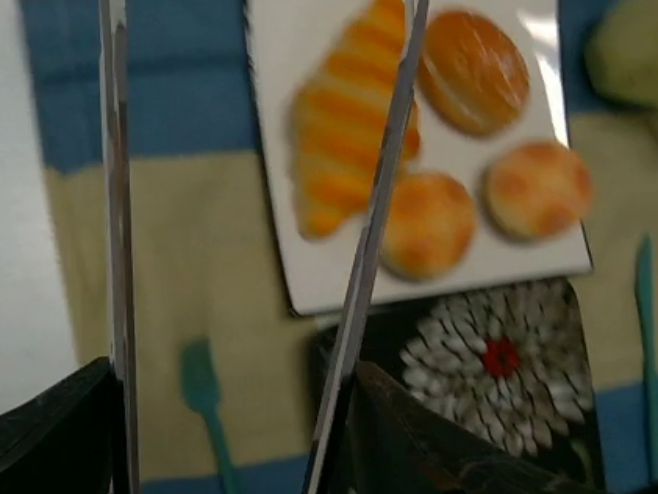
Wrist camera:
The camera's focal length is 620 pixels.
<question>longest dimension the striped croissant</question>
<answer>136 mm.</answer>
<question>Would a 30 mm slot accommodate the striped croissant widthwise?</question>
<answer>No.</answer>
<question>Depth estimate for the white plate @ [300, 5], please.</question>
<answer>372 mm.</answer>
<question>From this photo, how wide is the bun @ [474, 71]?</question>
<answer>77 mm.</answer>
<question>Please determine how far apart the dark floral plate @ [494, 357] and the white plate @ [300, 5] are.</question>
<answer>259 mm.</answer>
